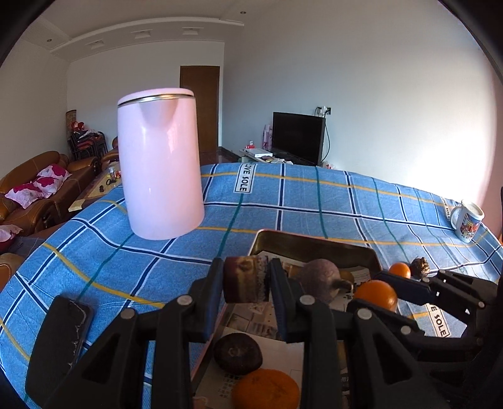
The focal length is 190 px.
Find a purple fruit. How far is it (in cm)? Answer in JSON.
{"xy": [319, 279], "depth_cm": 16.2}
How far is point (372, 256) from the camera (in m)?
0.192
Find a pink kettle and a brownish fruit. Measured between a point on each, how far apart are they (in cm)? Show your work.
Pink kettle: pixel (159, 163), depth ≈ 22.9 cm
Brownish fruit: pixel (246, 278), depth ≈ 11.3 cm
Offset in the image plane ≈ 15.6 cm
Depth offset = 22.9 - 11.3 = 11.6 cm
Distance = √(offset in the image plane² + depth offset²) = √(15.6² + 11.6²) = 19.4 cm
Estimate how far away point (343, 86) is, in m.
1.226
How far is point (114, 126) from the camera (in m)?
2.953
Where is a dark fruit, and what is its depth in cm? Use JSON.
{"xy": [238, 352], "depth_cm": 11.8}
